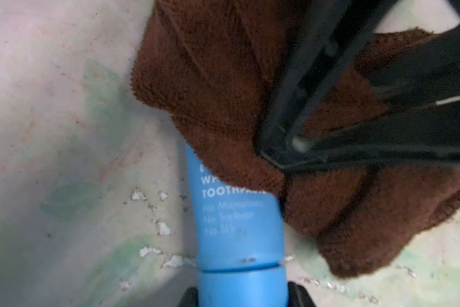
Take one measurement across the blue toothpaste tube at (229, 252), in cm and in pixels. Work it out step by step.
Real size ≈ 2.7 cm
Opposite edges: (197, 255), (284, 248)
Size in pixels = sqrt((284 - 197)^2 + (255 - 248)^2) = 87 px
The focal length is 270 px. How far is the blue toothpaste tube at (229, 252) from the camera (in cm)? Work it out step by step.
Distance = focal length * real size / size in pixels = 270 * 2.7 / 87 = 8.4 cm
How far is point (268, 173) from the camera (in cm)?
8.6
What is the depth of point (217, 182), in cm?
8.5
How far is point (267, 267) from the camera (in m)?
0.082
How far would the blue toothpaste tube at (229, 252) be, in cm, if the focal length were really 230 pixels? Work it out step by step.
Distance = focal length * real size / size in pixels = 230 * 2.7 / 87 = 7.1 cm
